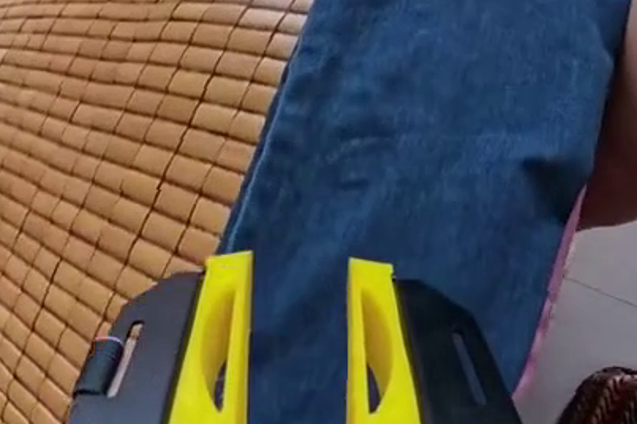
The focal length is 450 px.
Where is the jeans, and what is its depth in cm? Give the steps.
Pixel: (437, 111)
Edge pixels: (253, 161), (552, 263)
Size in pixels = √((552 - 253)² + (263 - 161)²) = 316 px
Physical size ≈ 21.0 cm
Depth = focal length · physical size / size in pixels = 450 · 21.0 / 316 = 29.9 cm
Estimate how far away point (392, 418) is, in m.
0.08
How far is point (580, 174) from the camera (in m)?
0.26
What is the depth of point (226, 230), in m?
0.33
